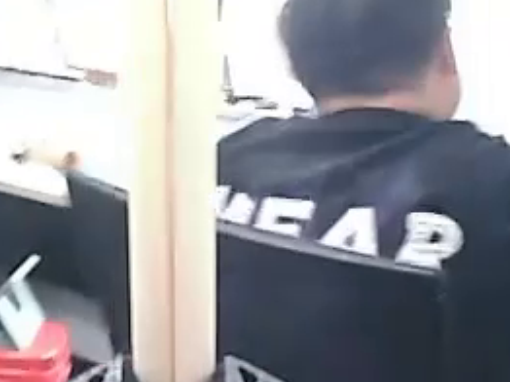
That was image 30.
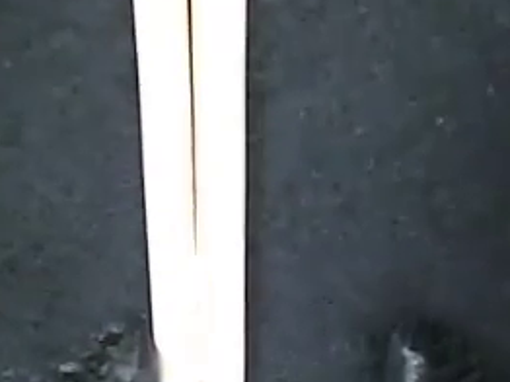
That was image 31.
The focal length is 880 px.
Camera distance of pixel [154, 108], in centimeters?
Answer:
around 10.7 centimeters
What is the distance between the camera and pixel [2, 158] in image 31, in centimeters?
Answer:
around 10.8 centimeters
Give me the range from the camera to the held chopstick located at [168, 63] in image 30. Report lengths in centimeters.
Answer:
around 11.5 centimeters
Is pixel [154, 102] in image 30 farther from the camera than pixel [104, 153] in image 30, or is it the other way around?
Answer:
pixel [104, 153] in image 30
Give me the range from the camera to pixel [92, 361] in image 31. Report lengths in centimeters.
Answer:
around 11.6 centimeters
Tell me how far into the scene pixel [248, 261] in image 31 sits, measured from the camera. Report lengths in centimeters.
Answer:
around 11.3 centimeters
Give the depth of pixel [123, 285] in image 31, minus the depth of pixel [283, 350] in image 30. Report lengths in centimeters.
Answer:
-57.5 centimeters
